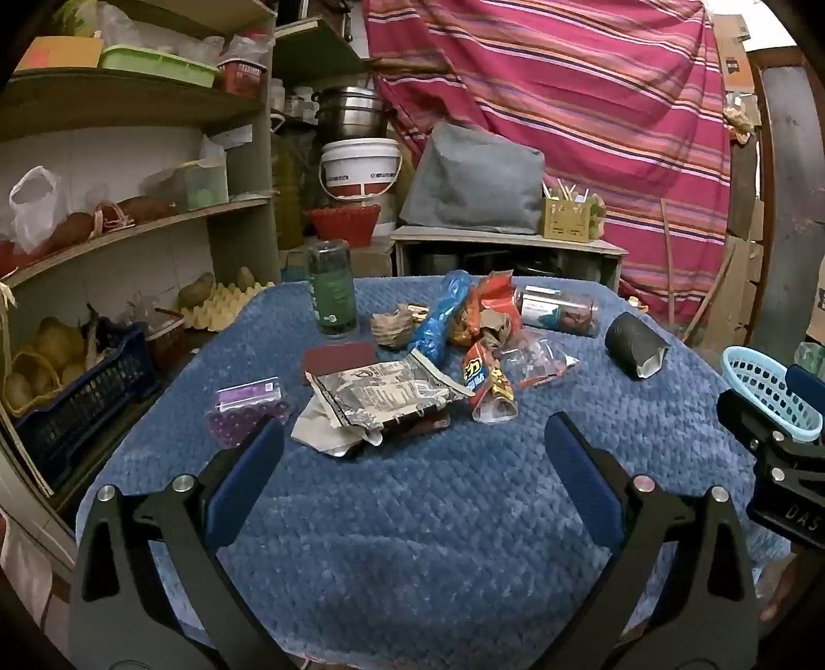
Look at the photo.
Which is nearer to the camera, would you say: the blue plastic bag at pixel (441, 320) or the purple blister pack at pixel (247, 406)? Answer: purple blister pack
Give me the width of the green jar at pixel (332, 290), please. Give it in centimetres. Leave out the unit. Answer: 5.2
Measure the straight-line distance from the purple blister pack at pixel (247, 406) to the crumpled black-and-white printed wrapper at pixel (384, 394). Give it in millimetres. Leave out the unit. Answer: 139
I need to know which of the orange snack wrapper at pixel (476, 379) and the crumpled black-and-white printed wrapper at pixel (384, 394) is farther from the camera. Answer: orange snack wrapper
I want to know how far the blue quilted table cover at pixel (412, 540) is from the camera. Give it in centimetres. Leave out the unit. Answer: 16.6
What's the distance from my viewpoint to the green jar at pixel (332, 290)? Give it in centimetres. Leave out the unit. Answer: 37.8
